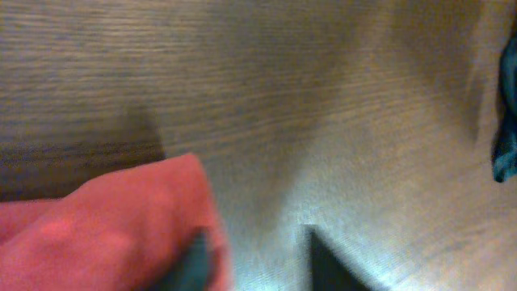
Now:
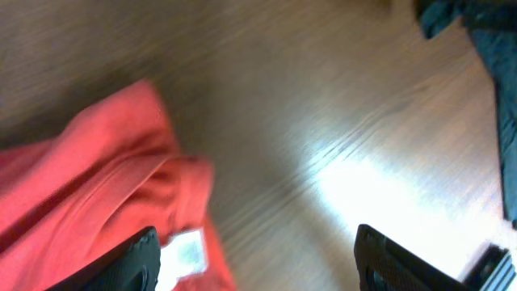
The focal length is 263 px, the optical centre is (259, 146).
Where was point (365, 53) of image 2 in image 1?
[446, 177]
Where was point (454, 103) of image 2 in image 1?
[501, 254]
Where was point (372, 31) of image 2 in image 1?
[457, 157]
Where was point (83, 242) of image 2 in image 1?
out of view
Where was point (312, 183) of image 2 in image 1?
out of view
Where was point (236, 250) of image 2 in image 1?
out of view
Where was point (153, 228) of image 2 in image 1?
on the gripper
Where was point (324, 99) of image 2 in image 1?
[400, 215]
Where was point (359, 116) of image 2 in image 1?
[424, 245]
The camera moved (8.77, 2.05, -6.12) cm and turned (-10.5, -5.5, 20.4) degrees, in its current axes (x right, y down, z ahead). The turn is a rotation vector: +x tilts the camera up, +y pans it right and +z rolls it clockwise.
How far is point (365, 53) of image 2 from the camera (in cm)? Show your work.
Same point in image 1: (446, 177)
Lens distortion: small
Without the rotation = (446, 177) rotated by (10.5, 5.5, -20.4) degrees = (481, 52)
Shift in x = 481 − 365 = 116 px
Pixels from centre = 481 − 259 = 222 px
Depth = (focal length × move right − pixels from centre × move ahead) ÷ shift = (263 × 8.77 − 222 × (-6.12)) ÷ 116 = (2306.51 − (-1358.64)) ÷ 116 = 3665.15 ÷ 116 = 31.6 cm
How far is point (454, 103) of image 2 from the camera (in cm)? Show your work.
Same point in image 1: (501, 254)
Lens distortion: small
Without the rotation = (501, 254) rotated by (10.5, 5.5, -20.4) degrees = (560, 110)
Shift in x = 560 − 454 = 106 px
Pixels from centre = 560 − 259 = 301 px
Depth = (focal length × move right − pixels from centre × move ahead) ÷ shift = (263 × 8.77 − 301 × (-6.12)) ÷ 106 = (2306.51 − (-1842.12)) ÷ 106 = 4148.63 ÷ 106 = 39.1 cm
